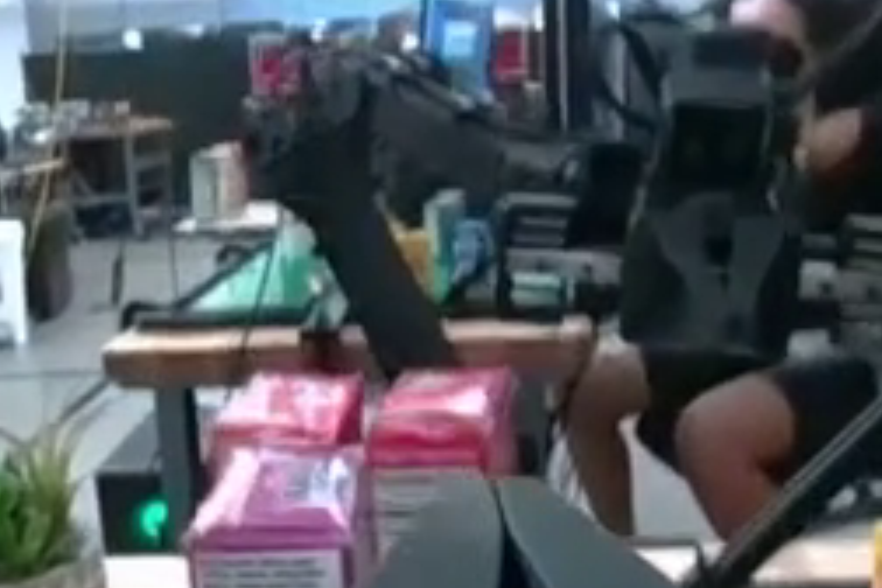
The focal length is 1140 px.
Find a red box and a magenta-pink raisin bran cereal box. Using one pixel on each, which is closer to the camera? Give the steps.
Red box: pixel (295, 411), depth: about 40.1 cm
Magenta-pink raisin bran cereal box: pixel (278, 547), depth: about 28.7 cm
Comparison: 28.7 < 40.1
Closer to the camera: magenta-pink raisin bran cereal box
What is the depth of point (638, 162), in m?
0.578
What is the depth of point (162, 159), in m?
5.599
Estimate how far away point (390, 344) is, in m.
0.769
